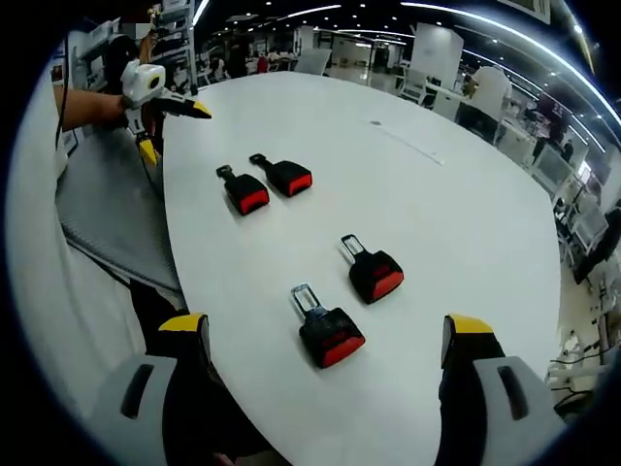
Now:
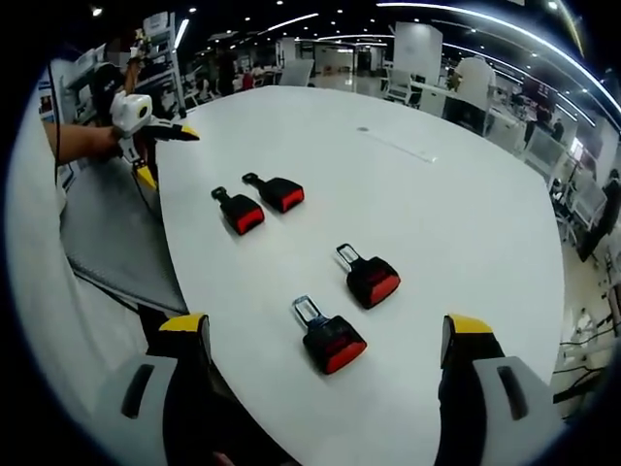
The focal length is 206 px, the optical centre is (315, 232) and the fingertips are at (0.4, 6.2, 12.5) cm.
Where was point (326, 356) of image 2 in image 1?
[322, 349]
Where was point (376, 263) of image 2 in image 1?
[381, 258]
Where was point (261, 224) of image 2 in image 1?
[265, 206]
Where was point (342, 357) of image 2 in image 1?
[338, 352]
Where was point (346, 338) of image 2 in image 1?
[345, 332]
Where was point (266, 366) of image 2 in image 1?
[261, 357]
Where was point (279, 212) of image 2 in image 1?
[285, 195]
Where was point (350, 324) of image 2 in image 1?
[350, 318]
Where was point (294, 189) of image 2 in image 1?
[302, 174]
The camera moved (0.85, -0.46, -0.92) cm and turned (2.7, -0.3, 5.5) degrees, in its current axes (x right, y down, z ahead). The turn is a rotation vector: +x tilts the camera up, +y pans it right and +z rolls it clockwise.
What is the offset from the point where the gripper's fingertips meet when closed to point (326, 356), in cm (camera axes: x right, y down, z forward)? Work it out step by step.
Match in image 1: (322, 349)
Lens distortion: too large to triangulate
Depth ≈ 16.8 cm
Right of the camera ≈ 1.0 cm
Down from the camera ≈ 11.6 cm
Offset = (right, down, depth) - fingertips = (1.0, 11.6, 16.8) - (0.4, 6.2, 12.5) = (0.6, 5.4, 4.3) cm
Is that point where the fingertips would close? no
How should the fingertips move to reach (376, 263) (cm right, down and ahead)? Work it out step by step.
Match in image 1: (381, 258)
Lens distortion: small
Corrected for the turn = (381, 258) rotated by (-2.7, 0.3, -5.5) degrees = (385, 261)
Shift in x = 385 - 376 = 9 px, too small to triangulate
Depth ≈ 24.0 cm
Right of the camera ≈ 7.4 cm
Down from the camera ≈ 3.8 cm
Offset = (right, down, depth) - fingertips = (7.4, 3.8, 24.0) - (0.4, 6.2, 12.5) = (7.0, -2.4, 11.5) cm
Is that point where the fingertips would close? no
